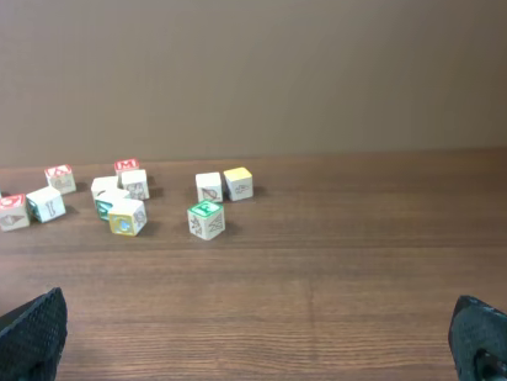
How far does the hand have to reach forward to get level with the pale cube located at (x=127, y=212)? 0.309 meters
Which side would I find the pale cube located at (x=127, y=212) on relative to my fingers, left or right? Left
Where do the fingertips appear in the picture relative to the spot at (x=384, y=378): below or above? Above
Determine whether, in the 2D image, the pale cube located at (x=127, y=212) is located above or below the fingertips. Above
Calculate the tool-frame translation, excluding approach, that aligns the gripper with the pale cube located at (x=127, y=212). Left by 0.147 meters, down by 0.157 meters
